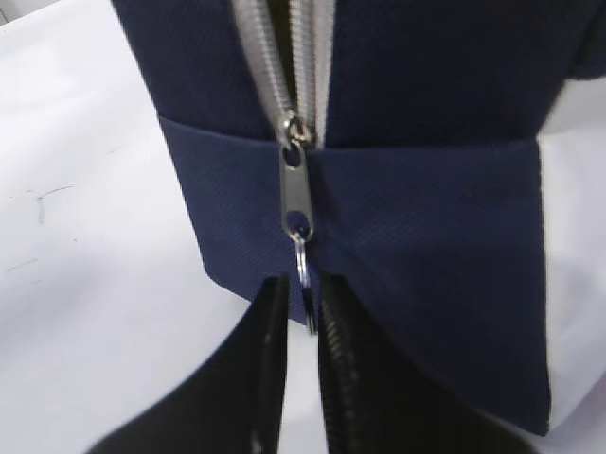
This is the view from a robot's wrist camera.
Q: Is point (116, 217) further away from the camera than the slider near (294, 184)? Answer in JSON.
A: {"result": true}
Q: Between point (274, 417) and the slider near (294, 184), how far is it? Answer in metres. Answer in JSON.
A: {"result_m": 0.054}
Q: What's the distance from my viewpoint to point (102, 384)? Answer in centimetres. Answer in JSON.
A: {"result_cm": 19.0}
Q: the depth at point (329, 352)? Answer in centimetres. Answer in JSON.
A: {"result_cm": 10.2}
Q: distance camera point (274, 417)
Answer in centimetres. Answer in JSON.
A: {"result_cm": 9.6}
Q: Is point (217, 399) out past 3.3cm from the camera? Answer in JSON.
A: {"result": true}
